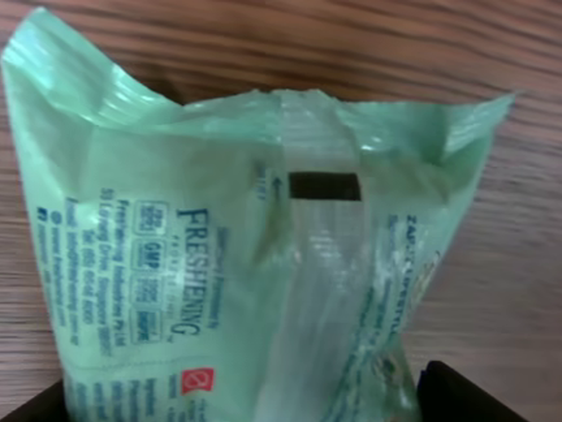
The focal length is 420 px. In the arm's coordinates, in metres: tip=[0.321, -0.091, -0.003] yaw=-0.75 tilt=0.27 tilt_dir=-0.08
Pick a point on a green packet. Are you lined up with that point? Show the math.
Green packet: at (234, 285)
Spot straight below the gripper: (262, 385)
Offset right in the picture: about -0.009 m
Offset up in the picture: about 0.034 m
Picture right, in the arm's axes = (cos(yaw), sin(yaw)) = (cos(-0.75), sin(-0.75)) = (0.732, -0.682)
Picture up, in the arm's axes = (-sin(yaw), cos(yaw)) = (0.682, 0.732)
Move = offset right * picture right + offset up * picture up = -0.009 * (0.732, -0.682) + 0.034 * (0.682, 0.732) = (0.017, 0.031) m
Goal = tip + move = (0.321, -0.091) + (0.017, 0.031) = (0.338, -0.060) m
Length of the move = sqrt(0.017^2 + 0.031^2) = 0.035 m
Lined up (within 0.02 m)? 0.035 >= 0.02, so no
